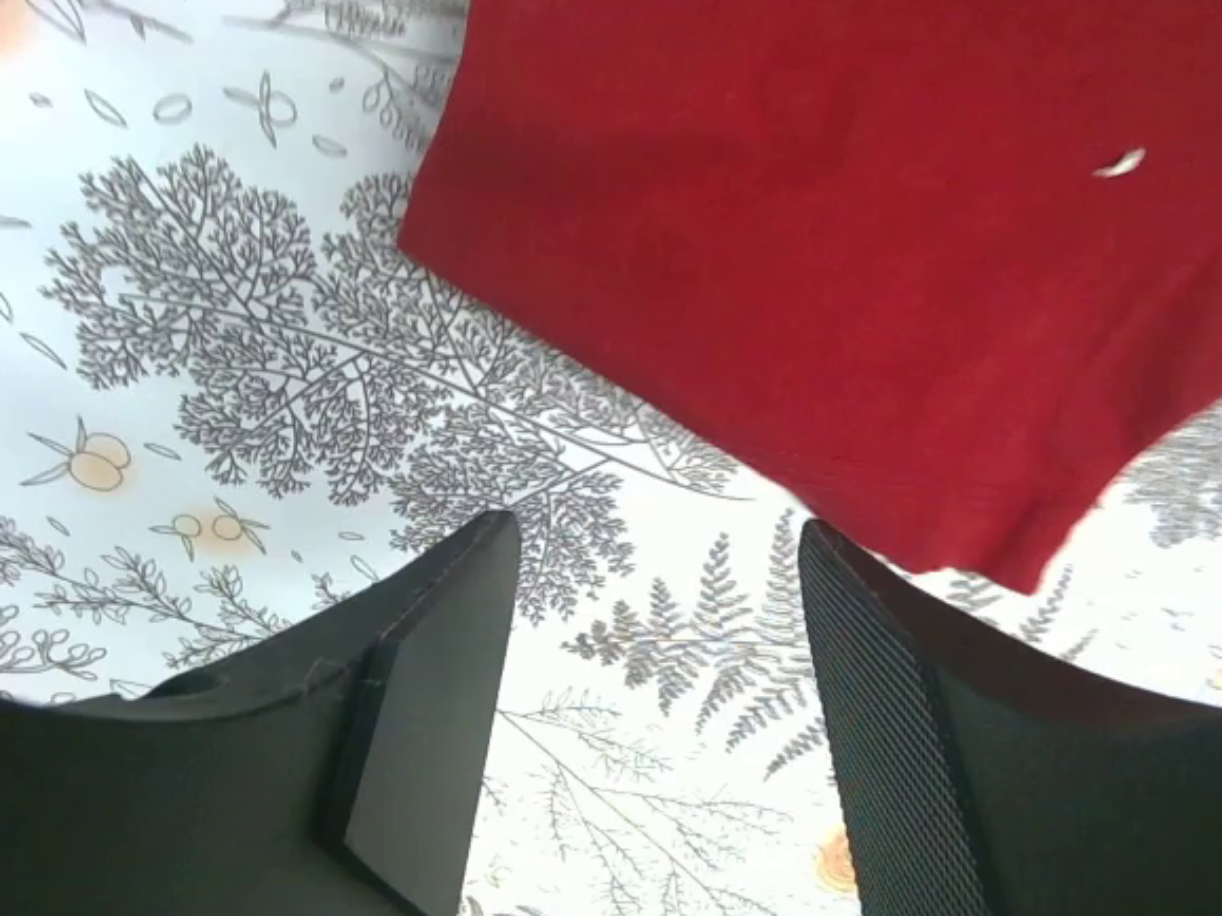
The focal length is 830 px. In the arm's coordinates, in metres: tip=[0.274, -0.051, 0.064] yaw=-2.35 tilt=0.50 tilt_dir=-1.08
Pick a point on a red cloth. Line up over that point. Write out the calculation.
Red cloth: at (767, 165)
Spot straight below the gripper: (618, 425)
Gap right in the image ~ 0.030 m
Gap up in the image ~ 0.061 m
Image right, in the arm's axes = (cos(yaw), sin(yaw)) = (cos(-2.35), sin(-2.35)) = (-0.703, -0.711)
Image up, in the arm's axes = (-sin(yaw), cos(yaw)) = (0.711, -0.703)
Move = gap right * image right + gap up * image up = 0.030 * (-0.703, -0.711) + 0.061 * (0.711, -0.703) = (0.022, -0.064) m
New position = tip + move = (0.274, -0.051) + (0.022, -0.064) = (0.296, -0.115) m
Length of the move = sqrt(0.022**2 + (-0.064)**2) = 0.068 m
Lined up to begin with (within 0.02 m)? 0.068 >= 0.02, so no
